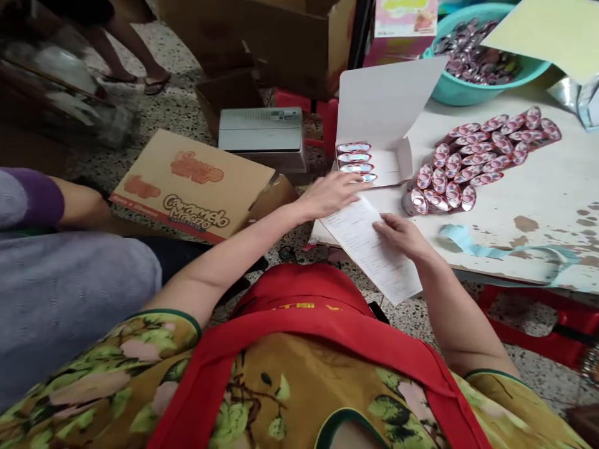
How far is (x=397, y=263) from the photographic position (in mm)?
382

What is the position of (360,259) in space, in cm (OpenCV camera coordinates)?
(12.3, 9.1, 38.1)

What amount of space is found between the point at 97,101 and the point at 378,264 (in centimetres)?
190.1

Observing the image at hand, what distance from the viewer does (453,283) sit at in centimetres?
29.7

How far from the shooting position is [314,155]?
1210 mm

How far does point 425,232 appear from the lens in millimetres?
542

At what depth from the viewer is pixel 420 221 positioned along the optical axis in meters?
0.544

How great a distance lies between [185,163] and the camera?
22.23 inches

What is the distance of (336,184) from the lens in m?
0.314

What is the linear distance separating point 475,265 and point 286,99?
1.109 m

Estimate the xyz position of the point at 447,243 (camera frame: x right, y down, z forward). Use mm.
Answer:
(426, 71, 534)

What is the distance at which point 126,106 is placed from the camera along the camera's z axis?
1.391 metres

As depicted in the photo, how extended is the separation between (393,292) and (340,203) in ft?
0.879

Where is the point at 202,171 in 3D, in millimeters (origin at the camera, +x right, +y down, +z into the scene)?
(-265, -194, 558)

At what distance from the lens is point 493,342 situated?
25.6 centimetres

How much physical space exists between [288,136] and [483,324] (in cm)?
84.3
